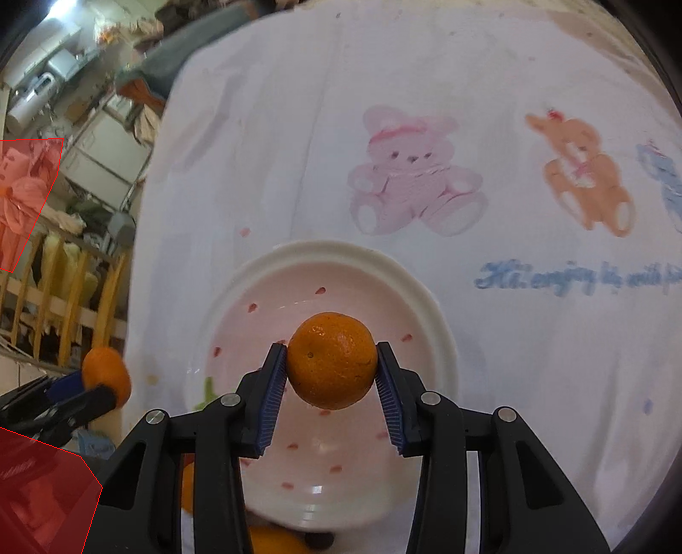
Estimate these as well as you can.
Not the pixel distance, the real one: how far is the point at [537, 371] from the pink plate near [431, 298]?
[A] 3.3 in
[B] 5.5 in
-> [A]
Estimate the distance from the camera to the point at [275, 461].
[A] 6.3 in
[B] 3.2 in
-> [A]
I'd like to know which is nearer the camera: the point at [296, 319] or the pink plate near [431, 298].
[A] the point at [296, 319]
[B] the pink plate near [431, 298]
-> [B]
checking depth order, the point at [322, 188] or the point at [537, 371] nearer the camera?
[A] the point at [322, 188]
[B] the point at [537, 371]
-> [B]
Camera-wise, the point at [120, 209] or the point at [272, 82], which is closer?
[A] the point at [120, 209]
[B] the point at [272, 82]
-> [B]
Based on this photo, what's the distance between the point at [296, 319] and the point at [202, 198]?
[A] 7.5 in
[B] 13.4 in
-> [A]
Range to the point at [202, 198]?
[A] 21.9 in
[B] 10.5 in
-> [B]
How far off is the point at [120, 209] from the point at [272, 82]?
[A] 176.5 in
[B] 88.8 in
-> [B]
